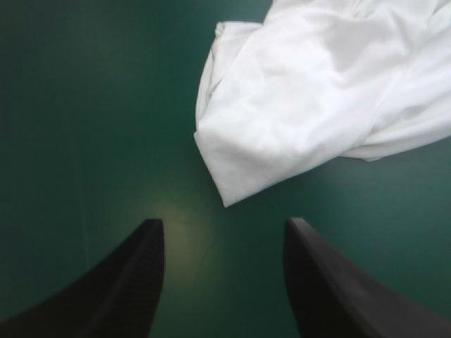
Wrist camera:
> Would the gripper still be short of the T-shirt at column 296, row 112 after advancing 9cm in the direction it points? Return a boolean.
true
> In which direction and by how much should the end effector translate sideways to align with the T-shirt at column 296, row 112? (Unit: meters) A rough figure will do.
0.05 to the right
